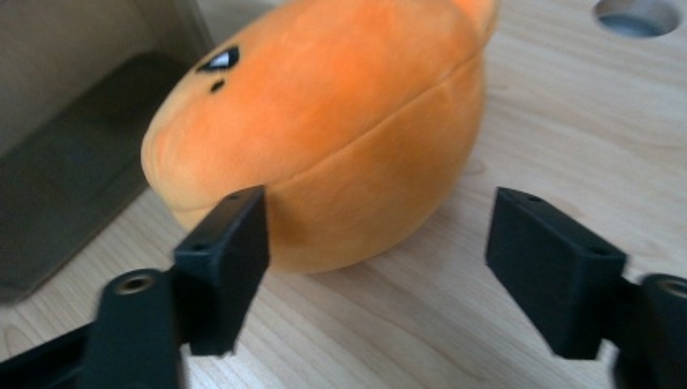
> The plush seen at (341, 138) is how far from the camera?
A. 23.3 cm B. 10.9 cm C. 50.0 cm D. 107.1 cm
B.
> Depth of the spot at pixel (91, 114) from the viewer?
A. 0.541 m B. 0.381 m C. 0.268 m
C.
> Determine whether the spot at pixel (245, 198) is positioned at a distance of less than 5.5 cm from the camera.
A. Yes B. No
B.
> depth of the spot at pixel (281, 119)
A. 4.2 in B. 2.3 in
A.
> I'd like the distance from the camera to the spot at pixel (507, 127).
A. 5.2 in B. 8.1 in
B.
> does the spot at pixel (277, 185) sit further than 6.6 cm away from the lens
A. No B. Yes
B.
